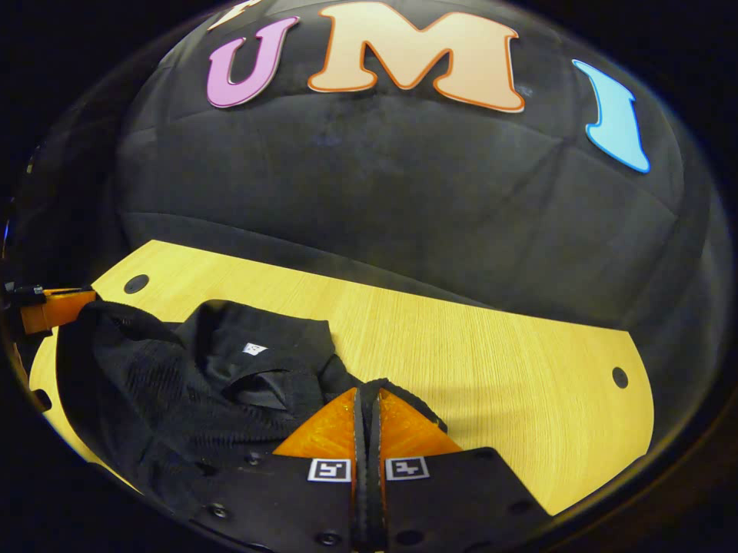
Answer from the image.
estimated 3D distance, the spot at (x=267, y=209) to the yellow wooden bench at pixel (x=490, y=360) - 418 mm
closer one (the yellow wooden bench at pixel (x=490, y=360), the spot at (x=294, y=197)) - the yellow wooden bench at pixel (x=490, y=360)
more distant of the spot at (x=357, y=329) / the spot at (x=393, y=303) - the spot at (x=393, y=303)
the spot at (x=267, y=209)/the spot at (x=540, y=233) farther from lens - the spot at (x=267, y=209)
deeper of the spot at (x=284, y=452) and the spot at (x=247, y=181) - the spot at (x=247, y=181)
